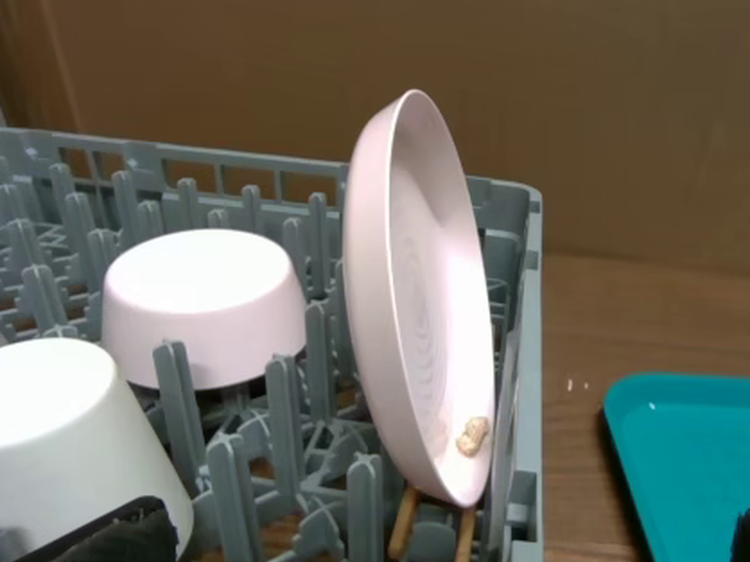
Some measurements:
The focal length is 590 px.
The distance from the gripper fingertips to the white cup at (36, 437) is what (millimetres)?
Approx. 150 mm

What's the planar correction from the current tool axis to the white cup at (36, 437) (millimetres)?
127 mm left; 36 mm down

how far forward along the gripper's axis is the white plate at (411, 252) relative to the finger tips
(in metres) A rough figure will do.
Approx. 0.22 m

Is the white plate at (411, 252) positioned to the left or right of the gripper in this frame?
Left

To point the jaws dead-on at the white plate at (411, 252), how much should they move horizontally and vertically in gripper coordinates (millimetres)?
23 mm left; 28 mm down

